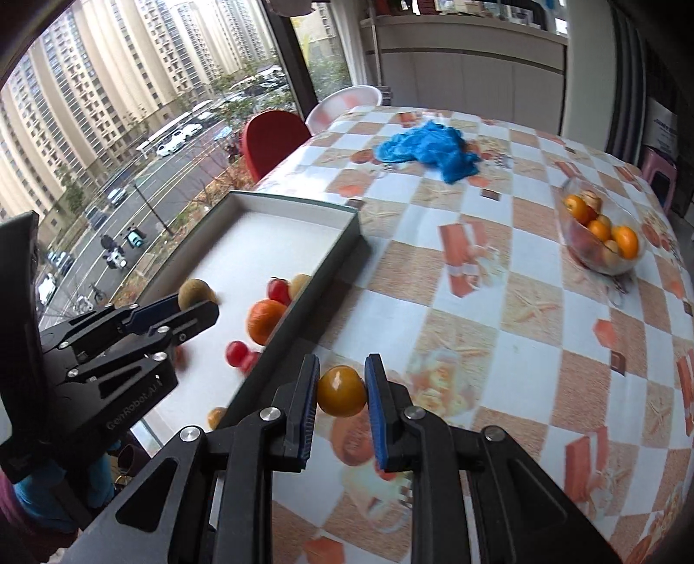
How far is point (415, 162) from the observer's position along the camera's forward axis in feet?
1.143

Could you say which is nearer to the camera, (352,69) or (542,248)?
(542,248)

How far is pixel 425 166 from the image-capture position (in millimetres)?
337

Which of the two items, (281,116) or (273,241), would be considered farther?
(281,116)

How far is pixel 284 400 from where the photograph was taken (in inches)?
3.57

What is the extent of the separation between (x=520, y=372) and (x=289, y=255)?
0.819 ft

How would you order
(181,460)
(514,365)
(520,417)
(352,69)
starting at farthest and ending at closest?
(352,69) > (514,365) > (520,417) > (181,460)

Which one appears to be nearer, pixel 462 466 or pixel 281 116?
pixel 462 466

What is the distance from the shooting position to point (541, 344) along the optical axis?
0.562ft

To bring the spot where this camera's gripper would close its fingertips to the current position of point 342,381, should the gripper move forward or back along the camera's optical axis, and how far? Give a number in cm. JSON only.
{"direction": "back", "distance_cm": 2.3}

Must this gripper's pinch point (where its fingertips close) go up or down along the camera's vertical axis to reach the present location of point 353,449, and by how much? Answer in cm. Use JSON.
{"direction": "down", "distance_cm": 7.2}

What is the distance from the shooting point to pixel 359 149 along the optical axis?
40.5 cm

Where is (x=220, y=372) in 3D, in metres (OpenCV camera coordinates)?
(-0.110, 0.069, 0.221)

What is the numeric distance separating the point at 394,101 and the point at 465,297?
5.177 feet

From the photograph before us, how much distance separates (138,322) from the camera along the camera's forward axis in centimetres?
14.2

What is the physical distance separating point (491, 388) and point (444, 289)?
96 millimetres

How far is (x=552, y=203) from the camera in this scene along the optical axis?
25.0cm

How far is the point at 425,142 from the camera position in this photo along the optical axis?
1.060ft

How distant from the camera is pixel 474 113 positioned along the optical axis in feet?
3.639

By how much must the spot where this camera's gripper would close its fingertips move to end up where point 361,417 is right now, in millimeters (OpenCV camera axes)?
(14, 51, 51)

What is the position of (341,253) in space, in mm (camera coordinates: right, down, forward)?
(1, -41, 254)

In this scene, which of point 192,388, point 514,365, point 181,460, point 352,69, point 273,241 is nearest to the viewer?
point 181,460

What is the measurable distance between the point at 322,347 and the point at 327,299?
48 mm

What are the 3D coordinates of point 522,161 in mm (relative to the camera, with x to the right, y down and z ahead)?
(288, -214, 310)

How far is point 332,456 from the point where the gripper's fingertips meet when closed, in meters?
0.088

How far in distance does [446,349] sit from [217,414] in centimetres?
18.9

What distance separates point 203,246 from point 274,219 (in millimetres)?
108
